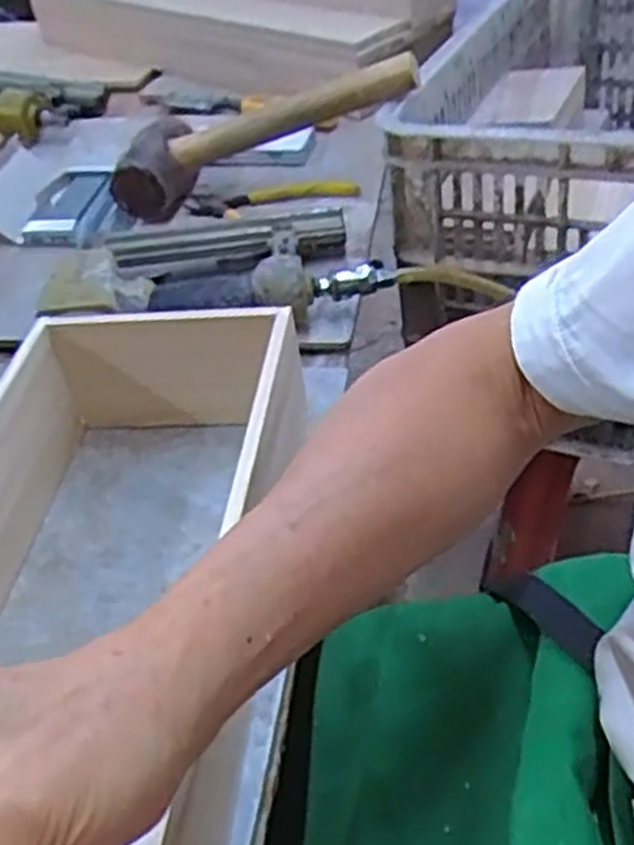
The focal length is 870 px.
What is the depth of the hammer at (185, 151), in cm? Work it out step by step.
Edges: (119, 208), (410, 51)
True size across the line of sight: about 30.2 cm
Size in pixels = sqrt((410 - 119)^2 + (208 - 51)^2) = 331 px
Distance from the camera = focal length * true size / size in pixels = 870 * 30.2 / 331 = 79.4 cm
